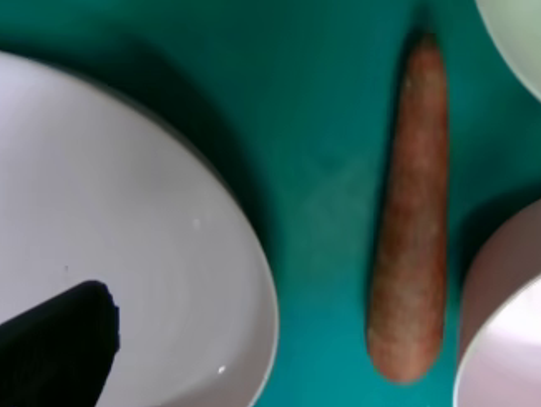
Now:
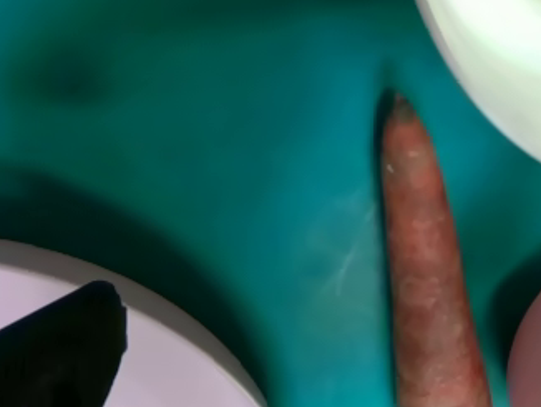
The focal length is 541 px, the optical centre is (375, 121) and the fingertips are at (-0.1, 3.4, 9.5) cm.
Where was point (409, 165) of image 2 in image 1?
[424, 85]
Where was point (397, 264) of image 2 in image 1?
[396, 168]
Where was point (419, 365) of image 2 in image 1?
[396, 252]
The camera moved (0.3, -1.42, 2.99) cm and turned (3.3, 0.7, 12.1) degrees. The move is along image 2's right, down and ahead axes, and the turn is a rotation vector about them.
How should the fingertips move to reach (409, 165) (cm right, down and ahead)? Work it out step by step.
Match in image 1: (424, 85)
Lens distortion: small
Without the rotation = (424, 85) rotated by (-3.3, -0.7, -12.1) degrees = (412, 107)
Disparity in y = 107 - 165 = -58 px
Pixels from centre = 107 - 121 = -14 px
Depth = (focal length * move down - pixels from centre * move ahead) / disparity = (541 * (-1.42) - (-14) * 2.99) / (-58) = (-768.22 - (-41.86)) / (-58) = -726.36 / (-58) = 12.5 cm
Right of the camera = (x - centre x) * depth / focal length = (409 - 375) * 12.5 / 541 = 0.8 cm
Down from the camera = (y - centre y) * depth / focal length = (165 - 121) * 12.5 / 541 = 1.0 cm
From the fingertips = (right, down, depth) - fingertips = (0.8, 1.0, 12.5) - (-0.1, 3.4, 9.5) = (0.9, -2.4, 3.0) cm
Between the fingers? no
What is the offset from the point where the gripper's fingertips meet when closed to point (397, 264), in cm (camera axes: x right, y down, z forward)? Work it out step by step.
Match in image 1: (396, 168)
Lens distortion: small
Without the rotation = (396, 168) rotated by (-3.3, -0.7, -12.1) degrees = (402, 195)
Disparity in y = 195 - 264 = -69 px
Pixels from centre = 195 - 121 = 74 px
Depth = (focal length * move down - pixels from centre * move ahead) / disparity = (541 * (-1.42) - 74 * 2.99) / (-69) = (-768.22 - 221.26) / (-69) = -989.48 / (-69) = 14.3 cm
Right of the camera = (x - centre x) * depth / focal length = (397 - 375) * 14.3 / 541 = 0.6 cm
Down from the camera = (y - centre y) * depth / focal length = (264 - 121) * 14.3 / 541 = 3.8 cm
From the fingertips = (right, down, depth) - fingertips = (0.6, 3.8, 14.3) - (-0.1, 3.4, 9.5) = (0.7, 0.4, 4.8) cm
Between the fingers? no
